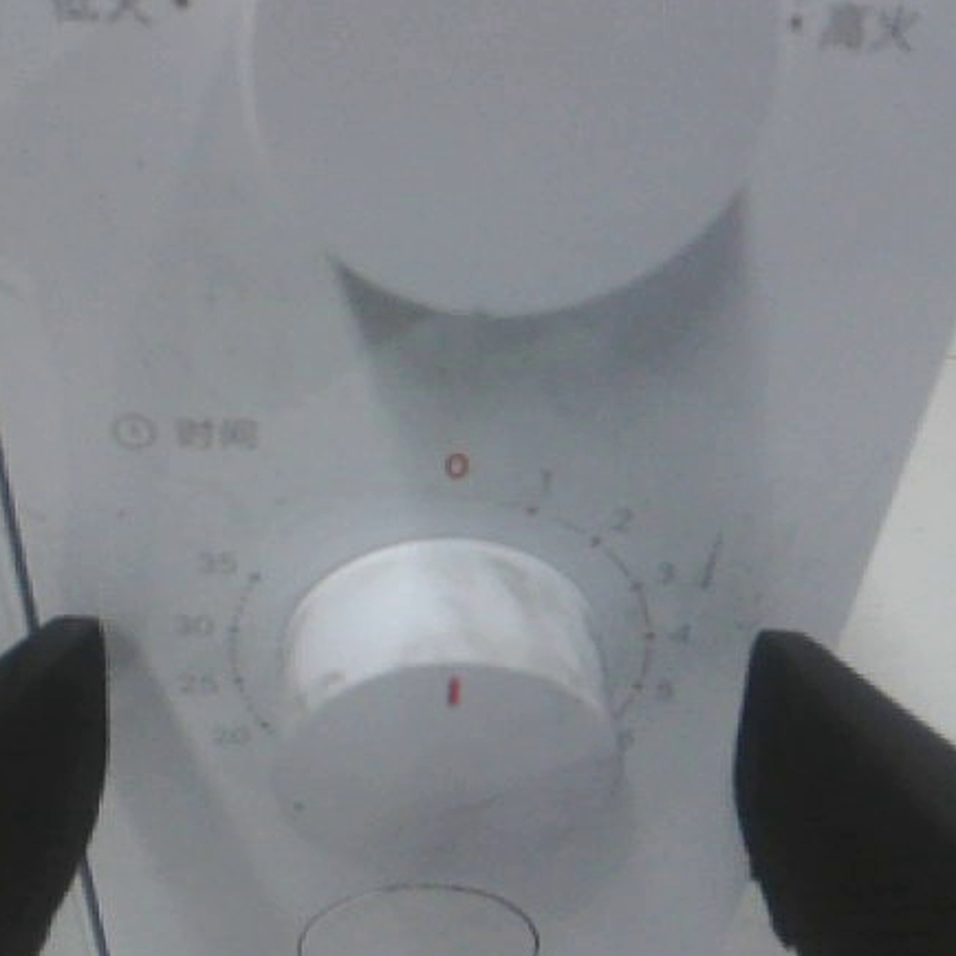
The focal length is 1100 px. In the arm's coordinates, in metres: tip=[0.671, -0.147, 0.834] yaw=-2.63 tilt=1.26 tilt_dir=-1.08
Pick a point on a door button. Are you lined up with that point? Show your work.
Door button: pixel (417, 948)
Where the gripper would land if lowered vertically: (436, 701)
Error right in the picture ≈ 0.003 m
Error up in the picture ≈ 0.003 m
Picture right, in the arm's axes = (cos(yaw), sin(yaw)) = (cos(-2.63), sin(-2.63)) = (-0.872, -0.490)
Picture up, in the arm's axes = (-sin(yaw), cos(yaw)) = (0.490, -0.872)
Move = error right × picture right + error up × picture up = 0.003 × (-0.872, -0.490) + 0.003 × (0.490, -0.872) = (-0.001, -0.004) m
Target = tip + move = (0.671, -0.147) + (-0.001, -0.004) = (0.670, -0.151) m
Length of the move = √((-0.001)² + (-0.004)²) = 0.004 m
Lined up (within 0.02 m)? 0.004 < 0.02, so yes
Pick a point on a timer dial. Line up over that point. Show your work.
Timer dial: pixel (435, 688)
Where the gripper would land if lowered vertically: (436, 701)
Error right in the picture ≈ 0.000 m
Error up in the picture ≈ -0.007 m
Picture right, in the arm's axes = (cos(yaw), sin(yaw)) = (cos(-2.63), sin(-2.63)) = (-0.872, -0.490)
Picture up, in the arm's axes = (-sin(yaw), cos(yaw)) = (0.490, -0.872)
Move = error right × picture right + error up × picture up = 0.000 × (-0.872, -0.490) + (-0.007) × (0.490, -0.872) = (-0.003, 0.006) m
Target = tip + move = (0.671, -0.147) + (-0.003, 0.006) = (0.668, -0.141) m
Length of the move = √((-0.003)² + 0.006²) = 0.007 m
Already lined up (within 0.02 m)? 0.007 < 0.02, so yes
